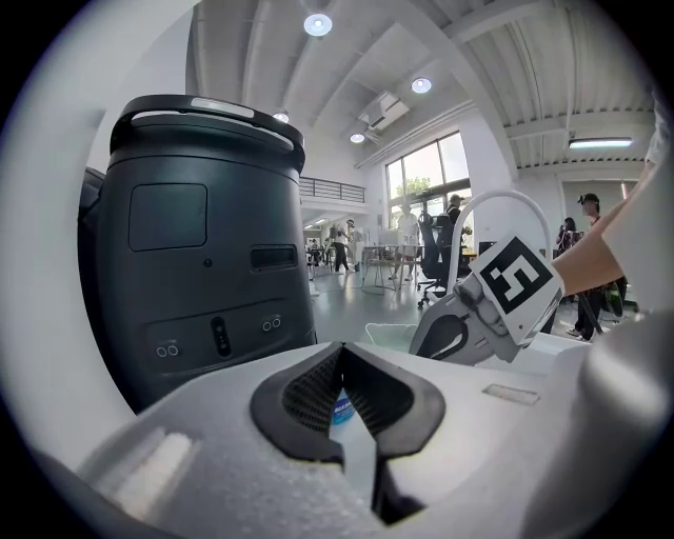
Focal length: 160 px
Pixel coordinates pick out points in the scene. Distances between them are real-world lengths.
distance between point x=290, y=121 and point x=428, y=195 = 5.48 meters
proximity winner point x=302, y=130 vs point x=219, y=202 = Point x=219, y=202
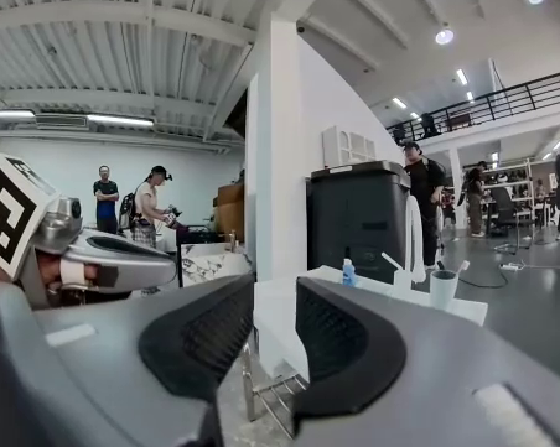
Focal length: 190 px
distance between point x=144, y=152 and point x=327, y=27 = 5.32 meters
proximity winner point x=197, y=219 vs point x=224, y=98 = Point x=224, y=98
